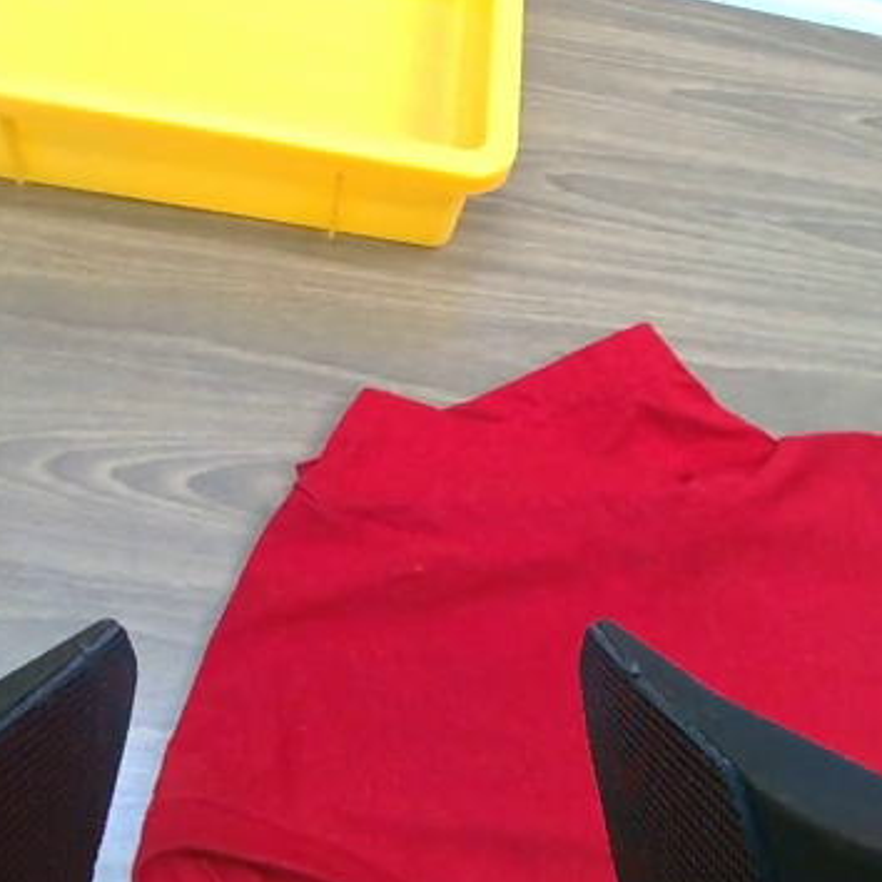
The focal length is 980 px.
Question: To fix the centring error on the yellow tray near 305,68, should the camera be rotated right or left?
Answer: Left.

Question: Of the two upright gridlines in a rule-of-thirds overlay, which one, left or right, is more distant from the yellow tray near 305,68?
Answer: Right.

